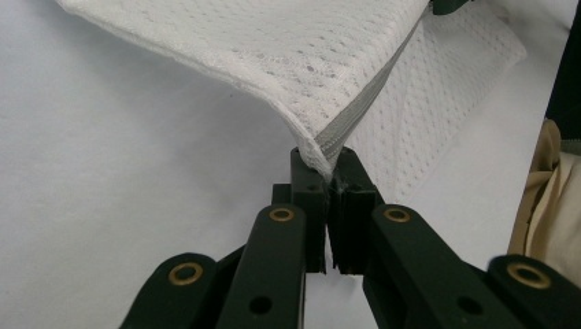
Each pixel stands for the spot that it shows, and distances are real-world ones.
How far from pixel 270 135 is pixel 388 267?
91 mm

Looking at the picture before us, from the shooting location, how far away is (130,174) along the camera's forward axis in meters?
0.115

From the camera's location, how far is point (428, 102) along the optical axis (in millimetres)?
190

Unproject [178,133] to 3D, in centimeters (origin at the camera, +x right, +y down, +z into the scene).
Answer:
(-4.8, -1.3, 12.6)

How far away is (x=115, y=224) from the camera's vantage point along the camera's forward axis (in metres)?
0.109

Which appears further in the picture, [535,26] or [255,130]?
[535,26]

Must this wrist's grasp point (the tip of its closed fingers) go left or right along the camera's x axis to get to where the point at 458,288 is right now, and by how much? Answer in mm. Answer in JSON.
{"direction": "right", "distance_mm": 19}

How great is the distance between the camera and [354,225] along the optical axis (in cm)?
8.0

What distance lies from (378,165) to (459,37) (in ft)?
0.478

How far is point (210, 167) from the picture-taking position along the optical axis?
12.7 centimetres

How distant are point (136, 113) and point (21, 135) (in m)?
0.038

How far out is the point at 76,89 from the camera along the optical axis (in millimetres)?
116

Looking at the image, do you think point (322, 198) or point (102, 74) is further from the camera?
point (102, 74)

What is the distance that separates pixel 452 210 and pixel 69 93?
7.91 inches

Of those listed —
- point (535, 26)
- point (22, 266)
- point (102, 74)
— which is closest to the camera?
point (22, 266)

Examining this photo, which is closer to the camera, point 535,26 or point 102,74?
point 102,74

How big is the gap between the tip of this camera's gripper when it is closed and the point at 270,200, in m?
0.032

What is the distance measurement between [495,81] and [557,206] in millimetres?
118

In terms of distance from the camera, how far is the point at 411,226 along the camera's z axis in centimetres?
6.9

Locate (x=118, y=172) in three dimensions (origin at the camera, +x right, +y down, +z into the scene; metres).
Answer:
(-0.066, 0.003, 0.114)

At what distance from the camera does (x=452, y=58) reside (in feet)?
0.706

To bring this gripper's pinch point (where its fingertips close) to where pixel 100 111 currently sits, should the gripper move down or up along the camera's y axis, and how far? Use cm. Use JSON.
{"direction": "up", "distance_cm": 2.3}

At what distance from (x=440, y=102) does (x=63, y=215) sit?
0.209 m

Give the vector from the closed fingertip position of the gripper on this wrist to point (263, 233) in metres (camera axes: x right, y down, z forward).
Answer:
(-0.016, 0.014, -0.044)

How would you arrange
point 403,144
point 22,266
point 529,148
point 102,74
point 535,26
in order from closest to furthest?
point 22,266 → point 102,74 → point 403,144 → point 529,148 → point 535,26

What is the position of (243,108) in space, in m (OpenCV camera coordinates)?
(-0.022, -0.026, 0.140)

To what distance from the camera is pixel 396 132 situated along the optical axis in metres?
0.170
